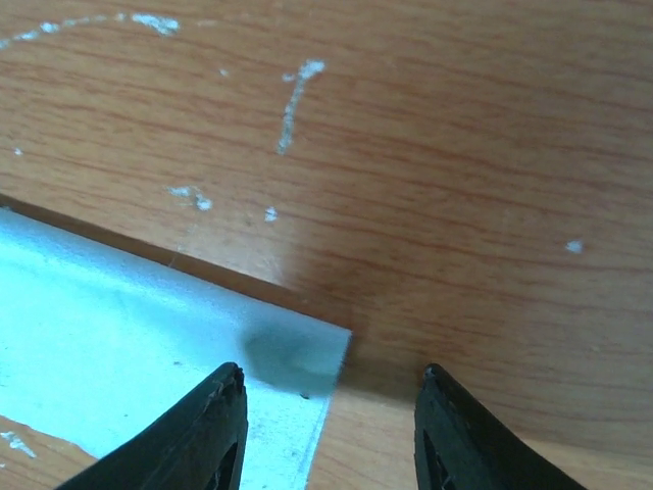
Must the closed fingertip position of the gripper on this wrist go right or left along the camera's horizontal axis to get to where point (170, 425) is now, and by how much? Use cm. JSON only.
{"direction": "left", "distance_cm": 2.6}

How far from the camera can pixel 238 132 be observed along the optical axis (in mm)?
87

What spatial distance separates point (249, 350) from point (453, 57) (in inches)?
3.16

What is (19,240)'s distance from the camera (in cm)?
10.2

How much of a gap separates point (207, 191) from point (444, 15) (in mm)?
61

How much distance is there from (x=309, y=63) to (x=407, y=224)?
1.52 inches

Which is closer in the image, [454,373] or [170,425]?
[170,425]

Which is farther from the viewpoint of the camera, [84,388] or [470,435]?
[84,388]

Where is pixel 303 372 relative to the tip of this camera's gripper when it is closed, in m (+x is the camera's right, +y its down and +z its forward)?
(-0.007, 0.000, 0.004)

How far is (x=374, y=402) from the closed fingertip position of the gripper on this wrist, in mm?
14

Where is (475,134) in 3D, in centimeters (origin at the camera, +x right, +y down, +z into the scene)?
(2.9, -2.1, 7.8)

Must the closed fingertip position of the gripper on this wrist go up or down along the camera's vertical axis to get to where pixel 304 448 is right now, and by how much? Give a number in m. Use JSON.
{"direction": "down", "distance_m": 0.023}

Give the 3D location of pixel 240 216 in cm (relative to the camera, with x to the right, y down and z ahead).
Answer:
(-2.0, -0.6, 9.3)

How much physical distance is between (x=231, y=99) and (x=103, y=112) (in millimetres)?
32

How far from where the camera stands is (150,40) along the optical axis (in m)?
0.085

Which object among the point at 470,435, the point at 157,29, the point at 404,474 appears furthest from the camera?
the point at 404,474

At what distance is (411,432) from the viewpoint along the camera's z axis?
101mm

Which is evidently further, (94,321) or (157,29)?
(94,321)

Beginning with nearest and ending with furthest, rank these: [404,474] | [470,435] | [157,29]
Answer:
[470,435] < [157,29] < [404,474]

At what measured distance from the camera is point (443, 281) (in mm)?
88

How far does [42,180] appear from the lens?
3.97 inches

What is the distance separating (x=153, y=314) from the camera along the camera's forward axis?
102 millimetres

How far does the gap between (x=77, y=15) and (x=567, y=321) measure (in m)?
0.126

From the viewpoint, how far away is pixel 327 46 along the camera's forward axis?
0.079 meters

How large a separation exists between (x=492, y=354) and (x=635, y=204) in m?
0.042

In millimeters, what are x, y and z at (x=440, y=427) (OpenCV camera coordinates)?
(23, 36, 78)

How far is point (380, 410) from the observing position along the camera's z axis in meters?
0.101
